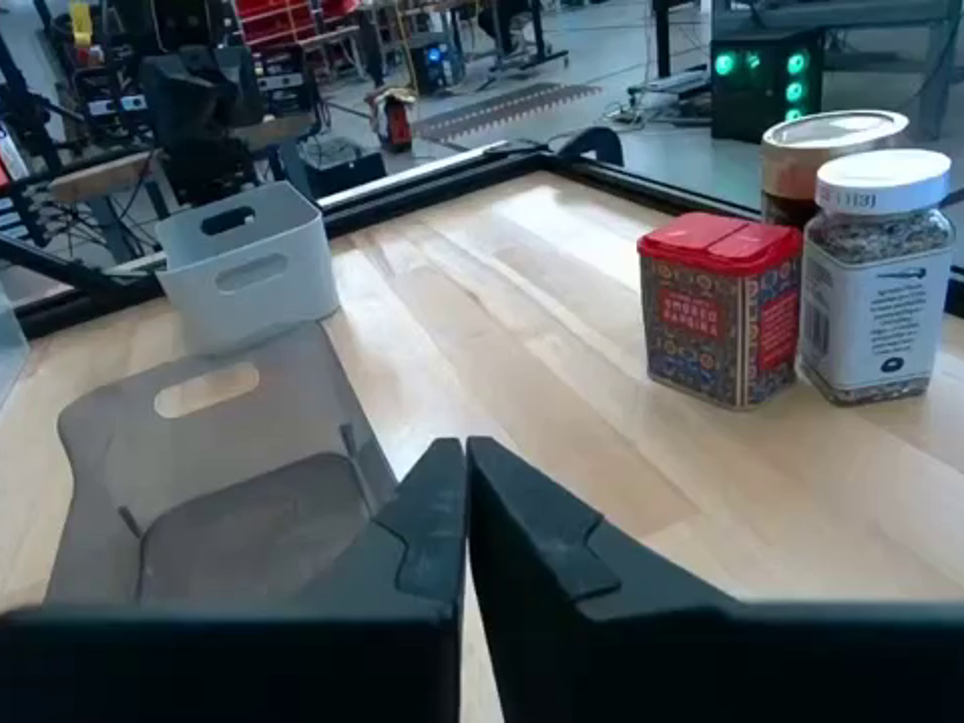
Would the white-lidded jar at pixel [880, 231] sit on the right once the photo is rotated through 180 degrees? no
Between the white lid at pixel [880, 181] and the image centre, which has the larger pixel x-coordinate, the object or the centre? the object
